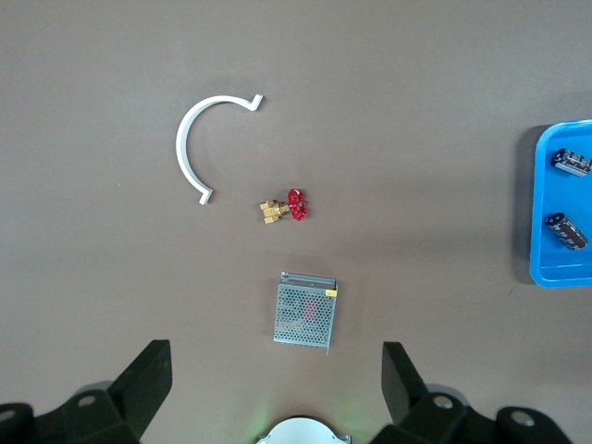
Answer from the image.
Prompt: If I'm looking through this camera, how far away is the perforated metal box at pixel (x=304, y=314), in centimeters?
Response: Looks like 61.9 cm.

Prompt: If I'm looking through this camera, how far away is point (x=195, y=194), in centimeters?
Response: Looks like 61.5 cm.

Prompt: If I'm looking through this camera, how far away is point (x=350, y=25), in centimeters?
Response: Looks like 54.0 cm.

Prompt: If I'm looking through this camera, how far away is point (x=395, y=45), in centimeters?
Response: Looks like 54.3 cm.

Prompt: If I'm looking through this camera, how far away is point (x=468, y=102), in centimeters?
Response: Looks like 55.6 cm.

